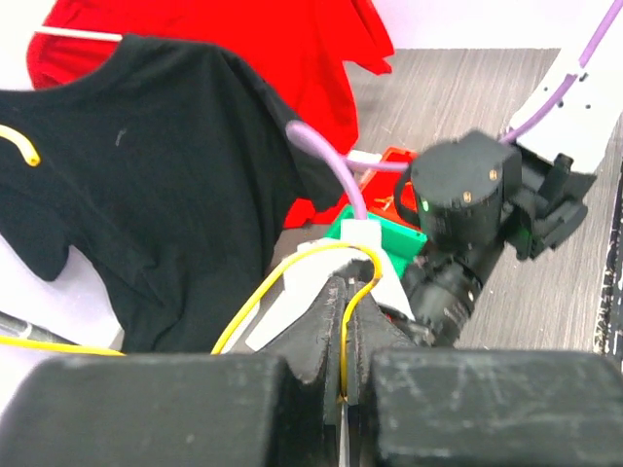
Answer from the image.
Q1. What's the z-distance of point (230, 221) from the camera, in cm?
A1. 55.7 centimeters

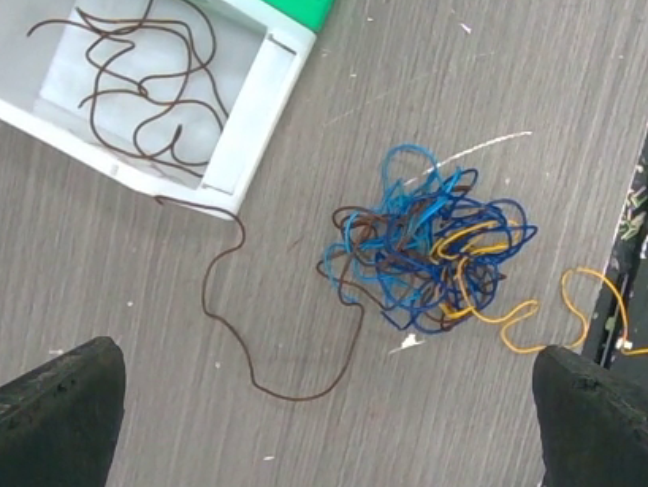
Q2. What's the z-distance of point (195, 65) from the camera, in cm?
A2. 43.9 centimeters

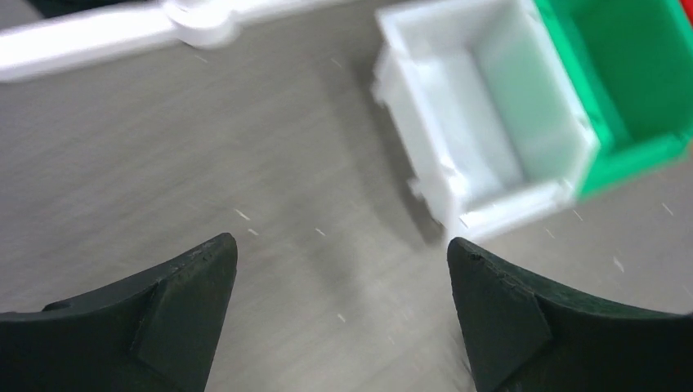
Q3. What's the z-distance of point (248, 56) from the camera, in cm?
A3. 31.3 centimeters

